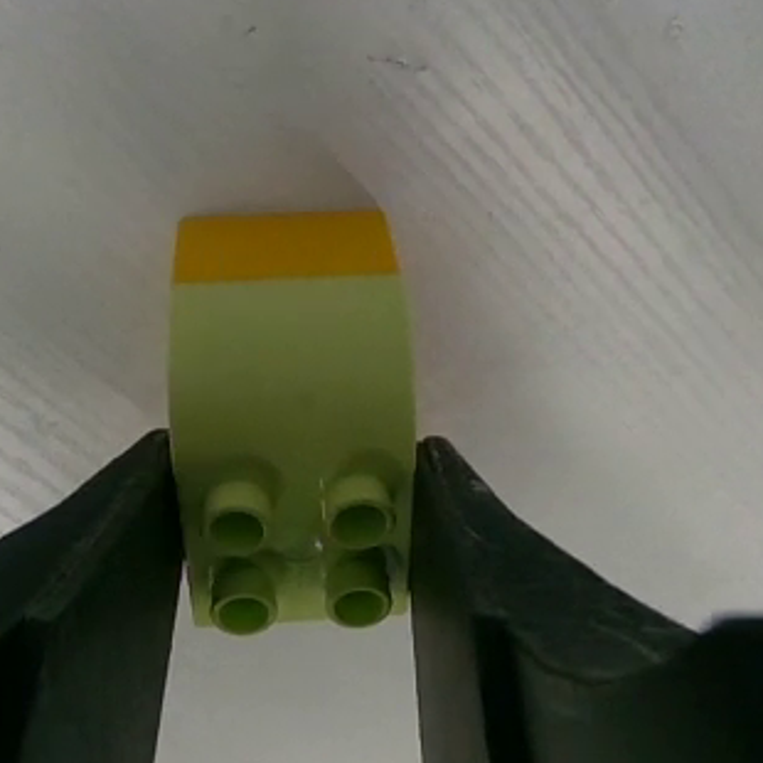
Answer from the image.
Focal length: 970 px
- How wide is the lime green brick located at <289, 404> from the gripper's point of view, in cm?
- 3.1 centimetres.
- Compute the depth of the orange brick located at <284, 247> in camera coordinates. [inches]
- 5.3 inches.
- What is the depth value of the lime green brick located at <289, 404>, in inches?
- 4.9 inches.
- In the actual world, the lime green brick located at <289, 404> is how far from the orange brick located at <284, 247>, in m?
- 0.024 metres.
